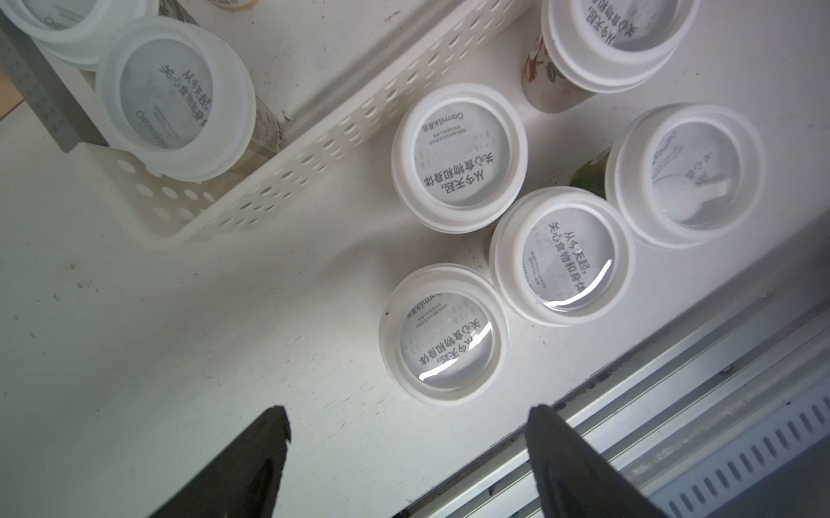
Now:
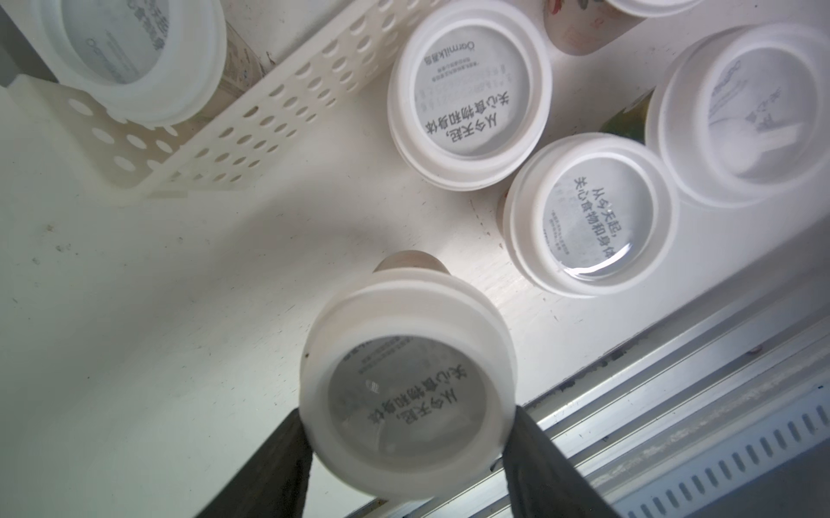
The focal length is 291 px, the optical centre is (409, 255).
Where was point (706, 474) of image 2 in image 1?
[693, 491]
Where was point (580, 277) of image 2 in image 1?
[556, 309]
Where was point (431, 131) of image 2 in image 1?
[428, 184]
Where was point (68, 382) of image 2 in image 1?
[77, 415]
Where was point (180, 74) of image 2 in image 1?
[217, 140]
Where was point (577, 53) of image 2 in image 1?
[551, 112]
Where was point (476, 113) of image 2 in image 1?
[466, 169]
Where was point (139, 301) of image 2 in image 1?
[153, 334]
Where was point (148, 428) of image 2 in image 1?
[153, 460]
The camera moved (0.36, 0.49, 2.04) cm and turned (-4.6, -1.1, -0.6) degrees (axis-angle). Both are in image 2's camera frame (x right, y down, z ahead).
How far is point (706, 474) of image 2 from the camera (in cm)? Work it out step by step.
In image 1: (693, 491)
Lens distortion: small, but non-square pixels can throw off triangulation
Depth by eye ~ 22.1 cm
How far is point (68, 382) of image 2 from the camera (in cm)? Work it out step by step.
In image 1: (77, 415)
Lens distortion: small, but non-square pixels can throw off triangulation
Depth by eye ~ 22.8 cm
